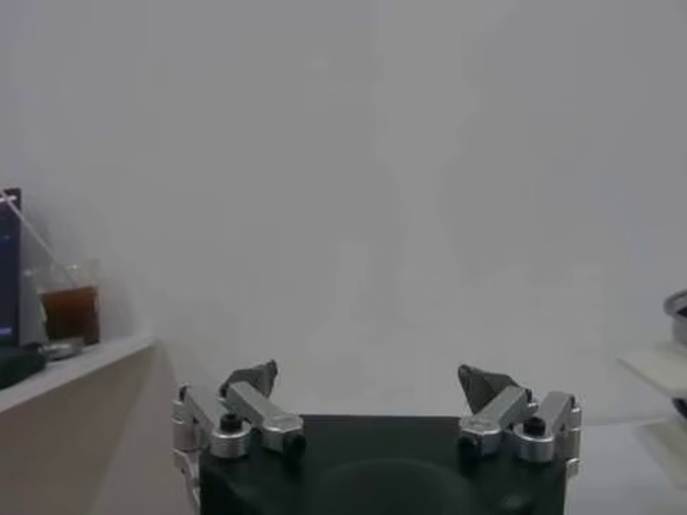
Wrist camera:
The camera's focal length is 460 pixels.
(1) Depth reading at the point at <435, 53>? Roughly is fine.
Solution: 0.66 metres.
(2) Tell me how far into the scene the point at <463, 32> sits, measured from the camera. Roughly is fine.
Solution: 0.66 metres.
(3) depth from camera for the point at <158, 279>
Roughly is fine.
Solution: 0.73 metres.
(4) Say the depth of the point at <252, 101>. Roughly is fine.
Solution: 0.70 metres.
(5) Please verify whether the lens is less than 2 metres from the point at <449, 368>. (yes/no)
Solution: Yes.
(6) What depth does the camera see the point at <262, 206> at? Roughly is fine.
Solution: 0.70 metres.
